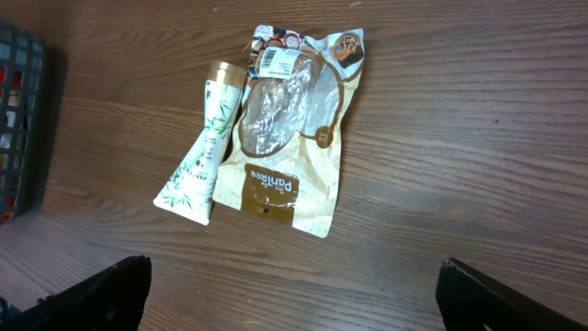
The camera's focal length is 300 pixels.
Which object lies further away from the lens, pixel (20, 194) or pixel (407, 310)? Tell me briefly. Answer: Pixel (20, 194), I'd say.
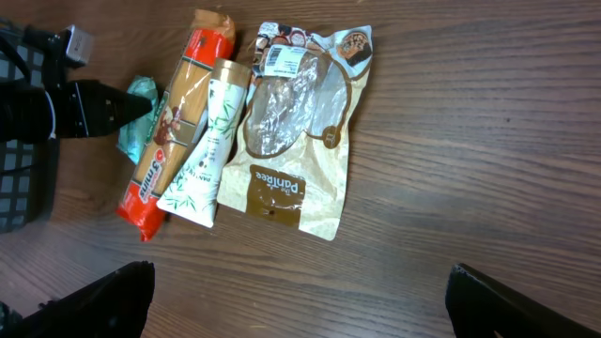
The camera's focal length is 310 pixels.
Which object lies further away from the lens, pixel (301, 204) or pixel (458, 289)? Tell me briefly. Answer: Pixel (301, 204), I'd say.
